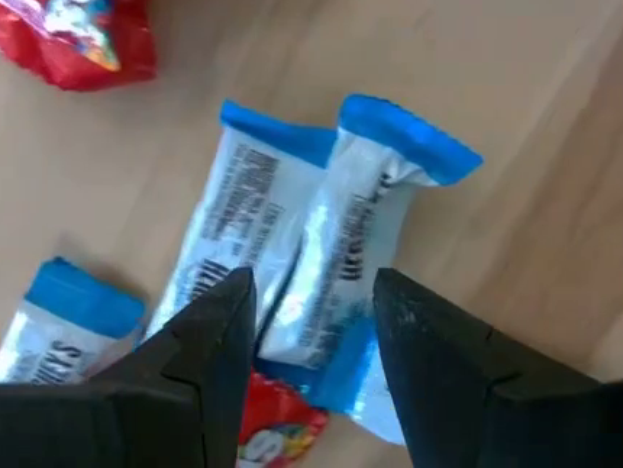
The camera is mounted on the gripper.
In this picture, the red packet at [49, 2] is left of the gripper or right?
A. left B. right
A.
How far forward is the red packet at [49, 2], measured from the fingertips along where the gripper points?
A. 2.4 cm B. 3.8 cm C. 6.2 cm
A.
how far is the red packet at [49, 2] off the gripper line vertically in the hand cam
A. down: 6.4 cm B. up: 6.4 cm
B.
